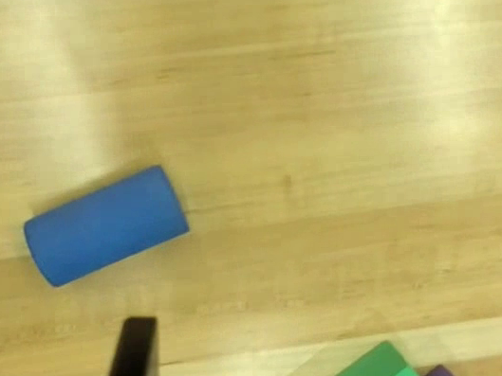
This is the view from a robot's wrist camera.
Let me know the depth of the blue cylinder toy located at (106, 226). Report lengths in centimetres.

Roughly 33.9 cm

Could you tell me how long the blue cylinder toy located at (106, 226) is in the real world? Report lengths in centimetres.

Roughly 7.8 cm

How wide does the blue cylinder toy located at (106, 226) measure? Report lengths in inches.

Roughly 1.5 in

